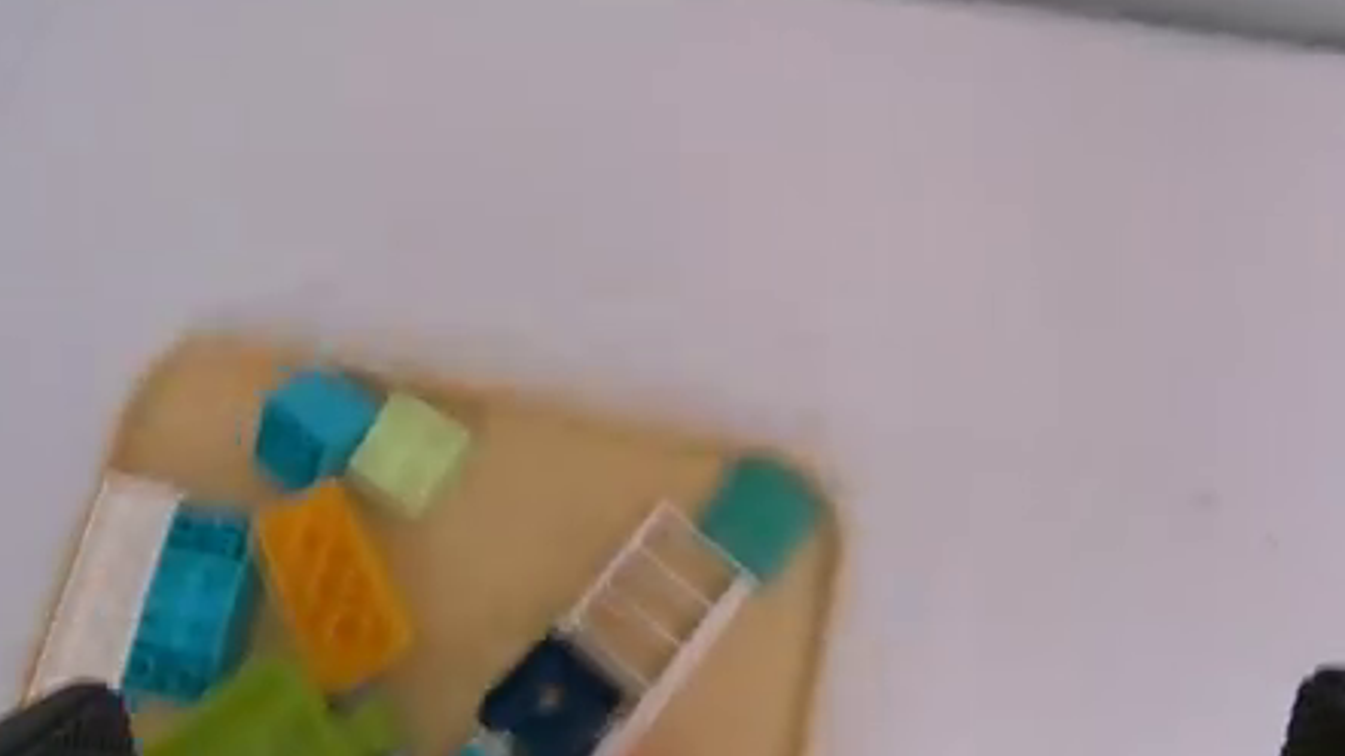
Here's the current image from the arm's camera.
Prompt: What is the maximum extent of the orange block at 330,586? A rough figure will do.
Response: Roughly 3 inches.

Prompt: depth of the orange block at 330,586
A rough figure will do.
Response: Roughly 16 inches.

